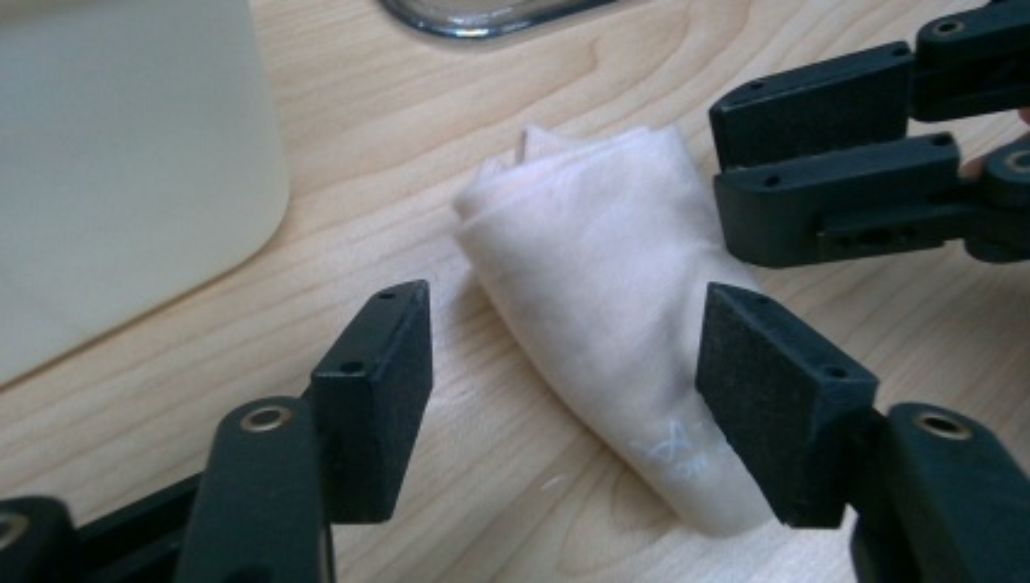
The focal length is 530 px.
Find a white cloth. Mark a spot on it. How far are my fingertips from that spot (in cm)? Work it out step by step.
Where the fingertips would meet: at (560, 327), depth ≈ 11.4 cm
White cloth: at (591, 234), depth ≈ 10.1 cm
Ahead = object depth - fingertip depth = 10.1 - 11.4 = -1.3 cm
Right of the fingertips ≈ 0.5 cm
Down from the fingertips ≈ -1.8 cm
Distance = sqrt(ahead^2 + right^2 + down^2) = sqrt((-1.3)^2 + 0.5^2 + (-1.8)^2) = 2.3 cm
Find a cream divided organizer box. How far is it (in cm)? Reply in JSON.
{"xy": [144, 183], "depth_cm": 9.2}
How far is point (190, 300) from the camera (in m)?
0.124
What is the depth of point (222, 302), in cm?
12.5
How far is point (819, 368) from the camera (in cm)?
6.7
